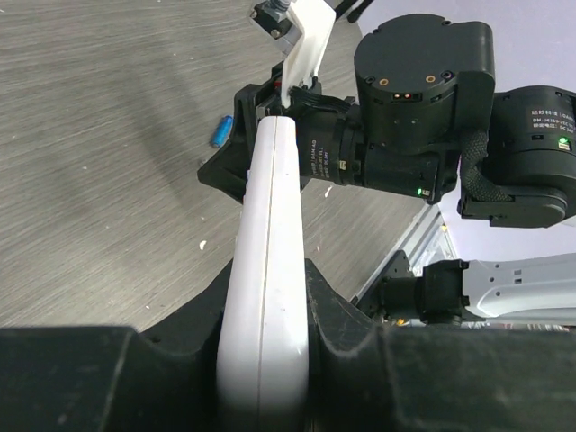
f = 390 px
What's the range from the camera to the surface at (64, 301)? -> around 29.3 cm
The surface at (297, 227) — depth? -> around 10.2 cm
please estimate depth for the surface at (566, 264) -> around 42.5 cm
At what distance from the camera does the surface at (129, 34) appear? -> around 37.1 cm
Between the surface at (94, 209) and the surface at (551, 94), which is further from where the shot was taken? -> the surface at (94, 209)
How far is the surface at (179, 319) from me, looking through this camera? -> around 8.5 cm
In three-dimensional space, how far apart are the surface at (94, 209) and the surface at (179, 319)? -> around 27.6 cm
